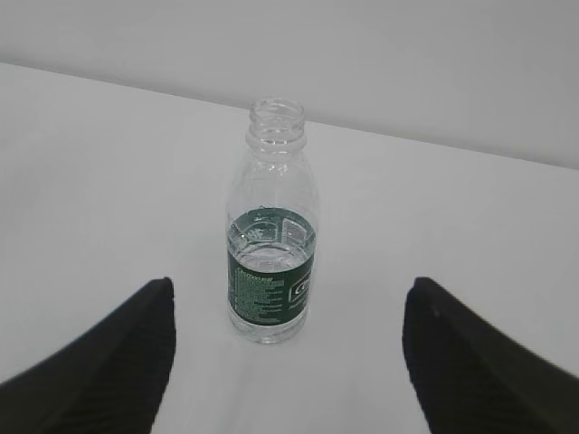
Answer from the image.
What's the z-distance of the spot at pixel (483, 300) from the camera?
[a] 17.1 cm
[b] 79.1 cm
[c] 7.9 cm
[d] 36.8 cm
d
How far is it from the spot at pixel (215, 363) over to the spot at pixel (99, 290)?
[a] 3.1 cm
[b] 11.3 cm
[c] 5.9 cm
b
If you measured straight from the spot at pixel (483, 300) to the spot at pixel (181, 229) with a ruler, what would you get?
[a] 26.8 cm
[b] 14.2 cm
a
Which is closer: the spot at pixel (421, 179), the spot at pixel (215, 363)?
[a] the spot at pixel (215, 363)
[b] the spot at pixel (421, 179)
a
